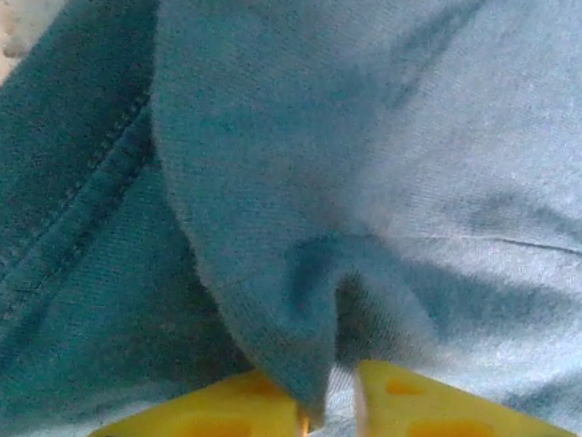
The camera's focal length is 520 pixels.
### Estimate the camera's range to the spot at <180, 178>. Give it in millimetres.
85 mm

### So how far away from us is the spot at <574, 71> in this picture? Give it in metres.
0.108 m

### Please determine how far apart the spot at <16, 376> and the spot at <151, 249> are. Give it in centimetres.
3.1 cm

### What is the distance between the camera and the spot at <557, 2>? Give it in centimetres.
10.2 cm

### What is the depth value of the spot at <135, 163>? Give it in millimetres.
89 mm

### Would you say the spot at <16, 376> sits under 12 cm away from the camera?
yes

